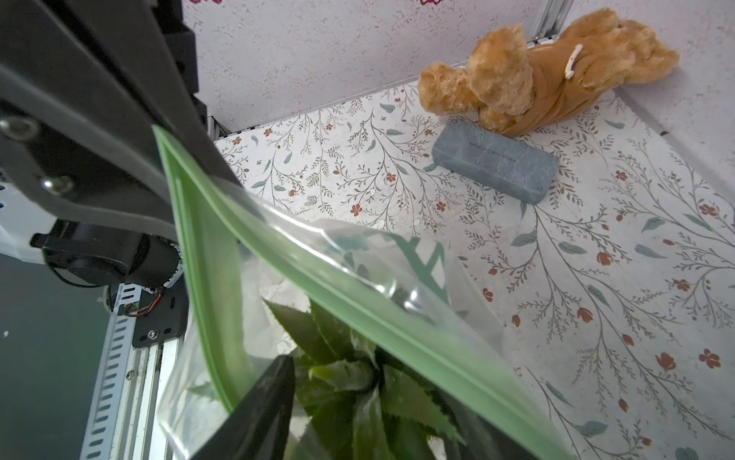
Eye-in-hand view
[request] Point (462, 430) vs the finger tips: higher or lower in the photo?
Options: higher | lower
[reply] lower
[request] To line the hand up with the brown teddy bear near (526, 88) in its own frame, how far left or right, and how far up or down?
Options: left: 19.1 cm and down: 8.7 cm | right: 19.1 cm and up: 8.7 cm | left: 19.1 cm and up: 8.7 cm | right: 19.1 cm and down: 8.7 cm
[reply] right: 19.1 cm and up: 8.7 cm
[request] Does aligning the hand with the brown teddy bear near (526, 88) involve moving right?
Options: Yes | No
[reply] Yes
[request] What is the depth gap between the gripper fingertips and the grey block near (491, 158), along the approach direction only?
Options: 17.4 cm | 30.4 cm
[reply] 30.4 cm
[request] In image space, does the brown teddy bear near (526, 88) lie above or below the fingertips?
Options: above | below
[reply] above
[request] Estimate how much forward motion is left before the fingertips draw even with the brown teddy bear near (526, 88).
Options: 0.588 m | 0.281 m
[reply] 0.281 m
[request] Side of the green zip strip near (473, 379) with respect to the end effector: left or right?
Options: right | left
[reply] right
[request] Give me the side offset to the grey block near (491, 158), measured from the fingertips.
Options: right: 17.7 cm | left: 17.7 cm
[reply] right: 17.7 cm
